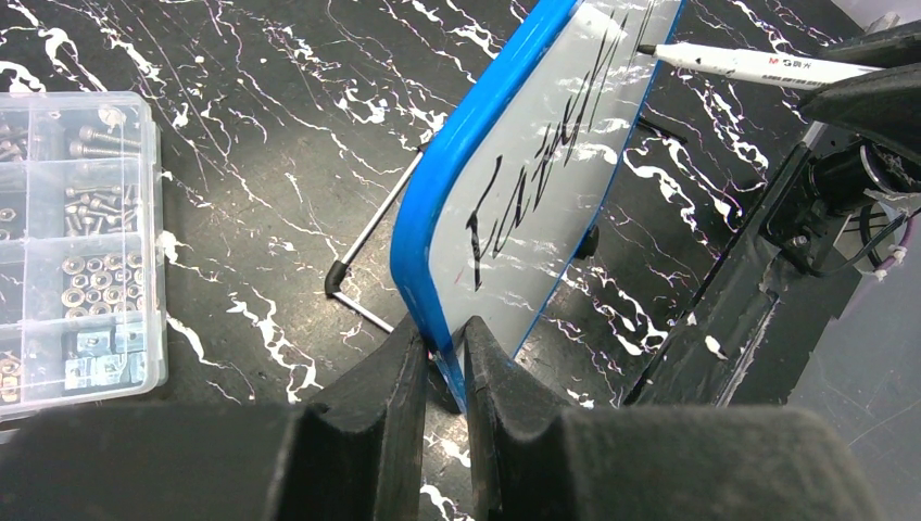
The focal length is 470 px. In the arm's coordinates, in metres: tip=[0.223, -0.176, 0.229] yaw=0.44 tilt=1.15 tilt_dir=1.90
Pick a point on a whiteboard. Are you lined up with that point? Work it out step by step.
Whiteboard: at (513, 176)
Where the gripper would land if lowered vertically: (444, 321)
Gap right in the picture ≈ 0.005 m
Gap up in the picture ≈ 0.027 m
Picture right, in the arm's axes = (cos(yaw), sin(yaw)) = (cos(0.44), sin(0.44)) = (0.905, 0.426)
Picture up, in the arm's axes = (-sin(yaw), cos(yaw)) = (-0.426, 0.905)
Move = gap right × picture right + gap up × picture up = 0.005 × (0.905, 0.426) + 0.027 × (-0.426, 0.905) = (-0.007, 0.027) m
Target = tip + move = (0.223, -0.176) + (-0.007, 0.027) = (0.216, -0.149) m
Distance to move = √((-0.007)² + 0.027²) = 0.028 m
Lined up (within 0.02 m)? 0.028 ≥ 0.02, so no
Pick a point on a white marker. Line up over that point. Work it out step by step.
White marker: at (791, 71)
Where the gripper would land if lowered vertically: (444, 321)
Gap right in the picture ≈ 0.123 m
Gap up in the picture ≈ 0.091 m
Picture right, in the arm's axes = (cos(yaw), sin(yaw)) = (cos(0.44), sin(0.44)) = (0.905, 0.426)
Picture up, in the arm's axes = (-sin(yaw), cos(yaw)) = (-0.426, 0.905)
Move = gap right × picture right + gap up × picture up = 0.123 × (0.905, 0.426) + 0.091 × (-0.426, 0.905) = (0.073, 0.135) m
Target = tip + move = (0.223, -0.176) + (0.073, 0.135) = (0.296, -0.041) m
Distance to move = √(0.073² + 0.135²) = 0.153 m
Lined up already (within 0.02 m)? 0.153 ≥ 0.02, so no
